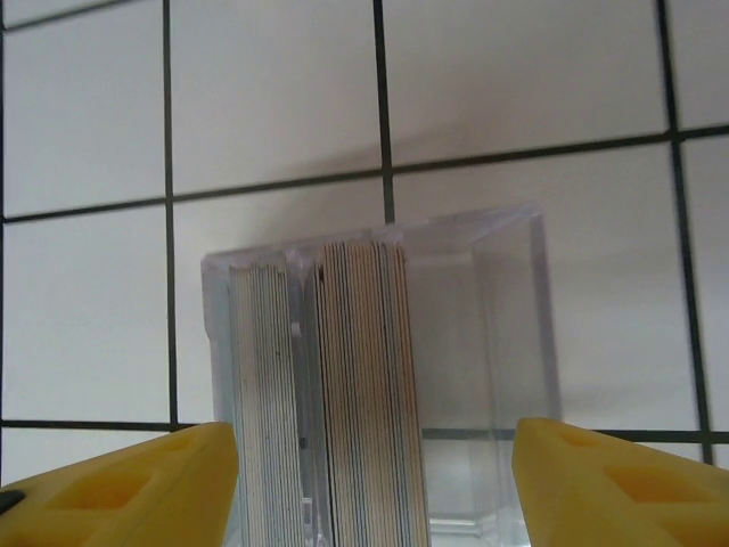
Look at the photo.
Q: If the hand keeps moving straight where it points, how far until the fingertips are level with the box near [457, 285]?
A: Still 0.080 m.
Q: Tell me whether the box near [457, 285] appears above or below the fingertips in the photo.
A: In the photo, the box near [457, 285] is above the fingertips.
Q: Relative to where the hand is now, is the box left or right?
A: The answer is right.
